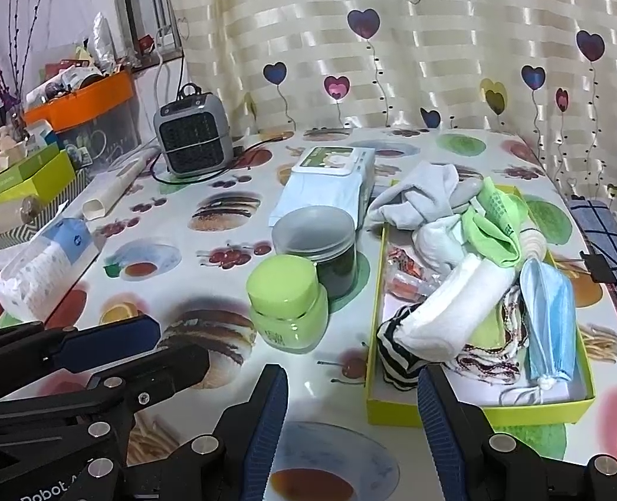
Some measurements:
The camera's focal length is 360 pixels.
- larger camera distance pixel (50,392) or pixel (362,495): pixel (50,392)
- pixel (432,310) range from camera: 23 centimeters
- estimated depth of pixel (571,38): 48 centimeters
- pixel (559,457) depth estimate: 16 centimeters
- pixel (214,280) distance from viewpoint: 36 centimeters
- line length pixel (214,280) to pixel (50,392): 21 centimeters
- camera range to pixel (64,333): 14 centimeters
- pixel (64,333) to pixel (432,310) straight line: 22 centimeters
